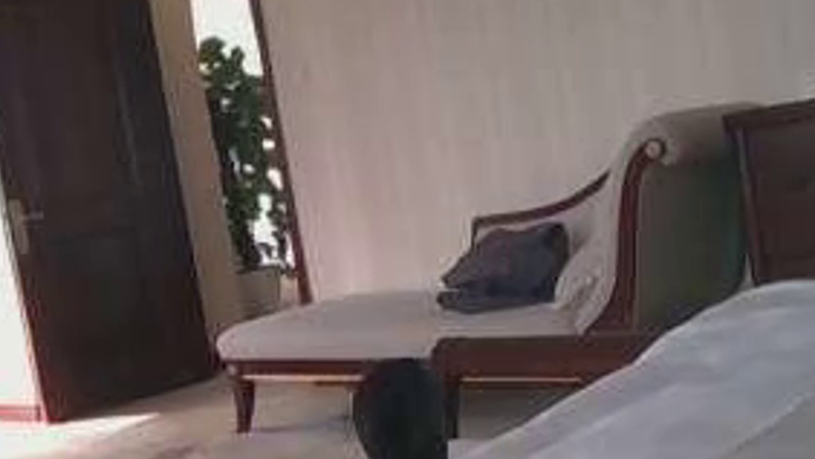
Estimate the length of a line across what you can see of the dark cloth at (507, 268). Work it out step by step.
Real size ≈ 40.2 cm
Edge pixels: (443, 278), (566, 260)
Apparent size = √((566 - 443)² + (278 - 260)²) = 124 px
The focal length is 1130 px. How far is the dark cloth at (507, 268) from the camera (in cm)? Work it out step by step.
Distance from the camera = focal length × real size / apparent size = 1130 × 40.2 / 124 = 366.3 cm
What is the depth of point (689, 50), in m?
3.616
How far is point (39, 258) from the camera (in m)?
5.031
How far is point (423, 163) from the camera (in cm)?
439.8
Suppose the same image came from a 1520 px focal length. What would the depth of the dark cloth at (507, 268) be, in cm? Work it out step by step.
Distance from the camera = focal length × real size / apparent size = 1520 × 40.2 / 124 = 492.8 cm
